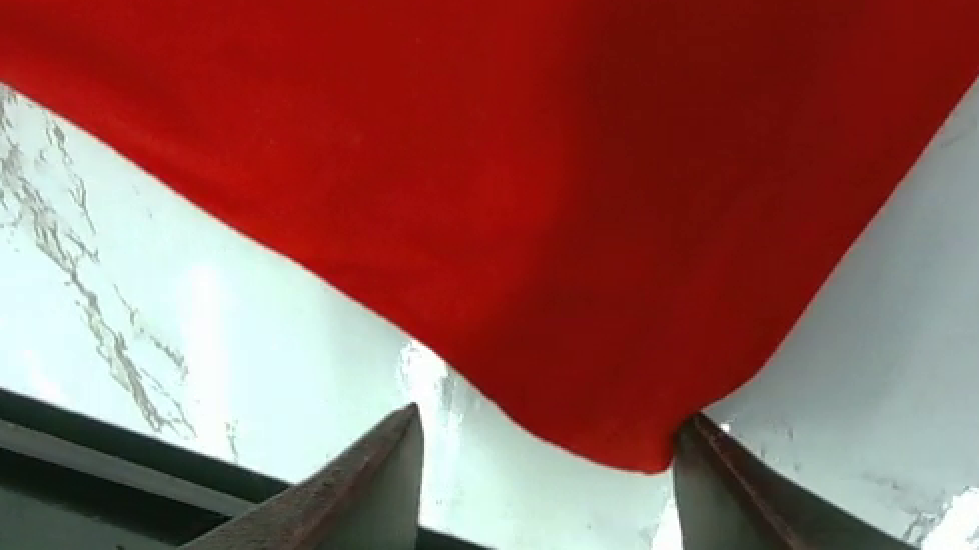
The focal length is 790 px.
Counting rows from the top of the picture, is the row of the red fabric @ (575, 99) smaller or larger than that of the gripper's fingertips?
The row number is smaller for the red fabric @ (575, 99).
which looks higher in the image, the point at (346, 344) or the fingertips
In the image, the point at (346, 344) appears higher than the fingertips.
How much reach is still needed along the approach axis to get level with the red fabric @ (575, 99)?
The approach depth from the fingertips to the red fabric @ (575, 99) is about 0.9 in.
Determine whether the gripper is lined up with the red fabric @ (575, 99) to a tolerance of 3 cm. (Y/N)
N.
